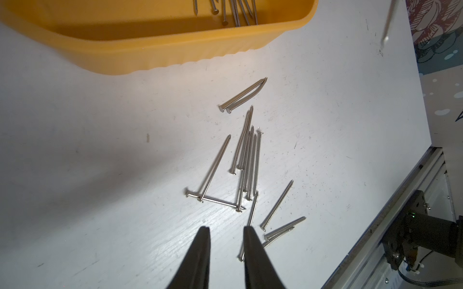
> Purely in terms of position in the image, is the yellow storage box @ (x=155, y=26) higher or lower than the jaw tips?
higher
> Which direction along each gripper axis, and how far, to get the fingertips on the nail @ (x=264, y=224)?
4.4 cm right, 8.9 cm down, 7.4 cm forward
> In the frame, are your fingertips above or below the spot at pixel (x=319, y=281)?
above
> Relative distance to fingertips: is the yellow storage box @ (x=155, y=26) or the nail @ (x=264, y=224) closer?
nail
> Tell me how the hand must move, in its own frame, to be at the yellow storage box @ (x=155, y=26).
7.0 cm left, 11.0 cm up, 12.1 cm forward
